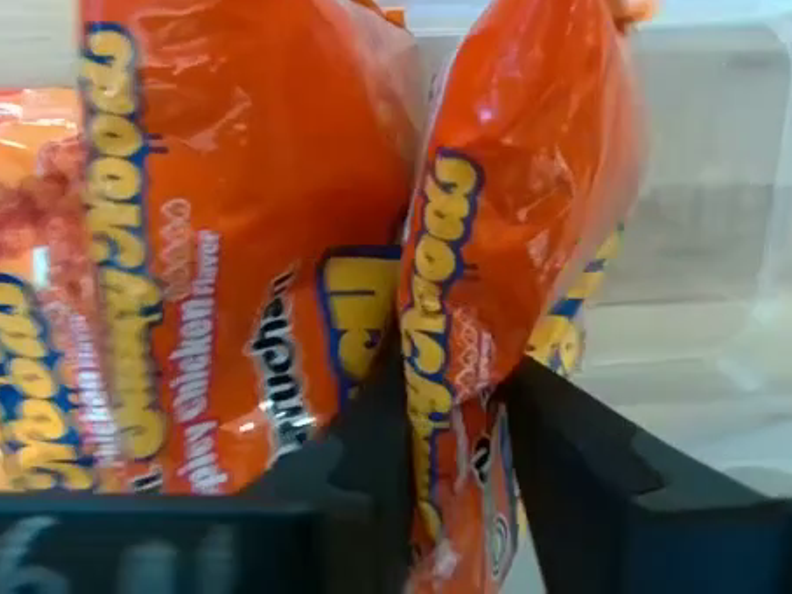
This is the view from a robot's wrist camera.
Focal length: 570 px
Query: which direction should the robot hand go, and how much, to face the red packet @ (511, 227) straight on
Reply in plain English.
Result: 0.1 in to the right and 1.5 in up to line up with the red packet @ (511, 227).
